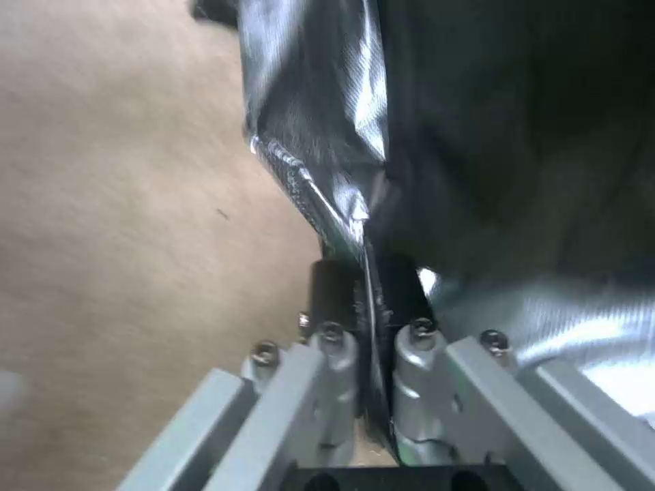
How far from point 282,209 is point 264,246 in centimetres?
6.6

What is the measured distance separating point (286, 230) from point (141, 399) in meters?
0.260

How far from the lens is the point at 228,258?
0.471 m

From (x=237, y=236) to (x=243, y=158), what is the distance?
5.32 inches

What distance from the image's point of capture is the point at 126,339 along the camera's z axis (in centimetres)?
38.2

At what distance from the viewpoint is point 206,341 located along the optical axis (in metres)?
0.402

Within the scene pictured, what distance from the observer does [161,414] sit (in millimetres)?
352

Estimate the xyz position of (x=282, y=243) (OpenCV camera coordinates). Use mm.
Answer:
(-68, -6, 508)

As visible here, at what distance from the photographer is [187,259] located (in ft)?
1.488

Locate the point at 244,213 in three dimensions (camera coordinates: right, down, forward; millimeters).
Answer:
(-130, -42, 521)

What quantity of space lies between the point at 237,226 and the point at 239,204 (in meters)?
0.037

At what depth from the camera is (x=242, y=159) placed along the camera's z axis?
0.576 metres

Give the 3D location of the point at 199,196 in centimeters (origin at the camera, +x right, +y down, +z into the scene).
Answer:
(-19.8, -6.1, 51.3)

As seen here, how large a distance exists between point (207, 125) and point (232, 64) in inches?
6.55

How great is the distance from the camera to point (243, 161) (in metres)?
0.576

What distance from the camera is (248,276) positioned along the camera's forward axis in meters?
0.465

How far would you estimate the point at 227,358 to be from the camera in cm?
39.9
